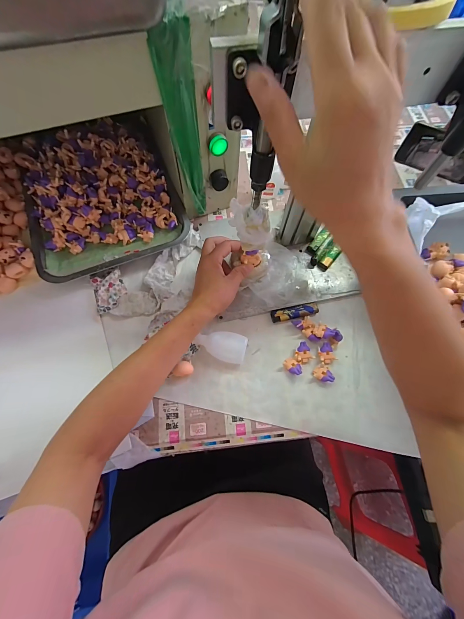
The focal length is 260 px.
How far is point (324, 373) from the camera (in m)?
0.398
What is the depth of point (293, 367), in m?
0.405
